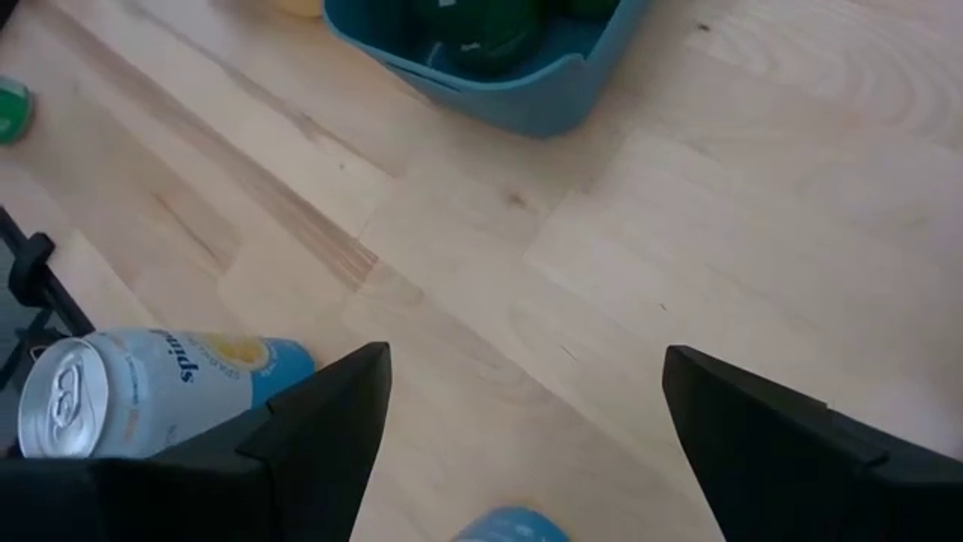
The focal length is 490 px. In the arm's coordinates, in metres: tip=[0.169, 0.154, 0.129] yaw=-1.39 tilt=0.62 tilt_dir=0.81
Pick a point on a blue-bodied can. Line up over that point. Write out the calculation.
Blue-bodied can: pixel (131, 389)
Spot straight below the gripper: (616, 345)
Error right in the picture: about -0.171 m
Error up in the picture: about -0.018 m
Picture right, in the arm's axes = (cos(yaw), sin(yaw)) = (cos(-1.39), sin(-1.39)) = (0.180, -0.984)
Picture up, in the arm's axes = (-sin(yaw), cos(yaw)) = (0.984, 0.180)
Move = error right * picture right + error up * picture up = -0.171 * (0.180, -0.984) + (-0.018) * (0.984, 0.180) = (-0.048, 0.165) m
Goal = tip + move = (0.169, 0.154) + (-0.048, 0.165) = (0.121, 0.319) m
Length of the move = sqrt((-0.048)^2 + 0.165^2) = 0.172 m
Lined up before moving (within 0.02 m)? 0.172 >= 0.02, so no
